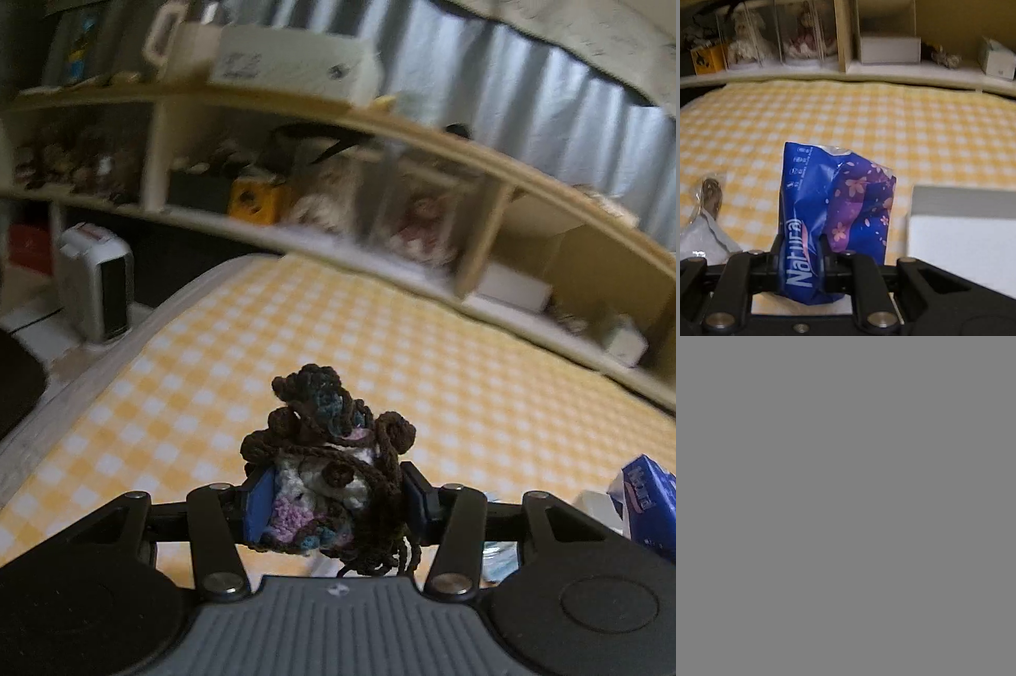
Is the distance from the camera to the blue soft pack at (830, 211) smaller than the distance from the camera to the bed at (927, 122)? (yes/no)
yes

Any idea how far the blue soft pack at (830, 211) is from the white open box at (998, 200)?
30.3 centimetres

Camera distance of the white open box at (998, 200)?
34.3 centimetres

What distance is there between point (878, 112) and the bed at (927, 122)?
10.3 centimetres

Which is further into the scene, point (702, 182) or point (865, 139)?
point (865, 139)

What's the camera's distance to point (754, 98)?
63.4 centimetres

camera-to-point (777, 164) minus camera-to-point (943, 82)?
-20.7 centimetres

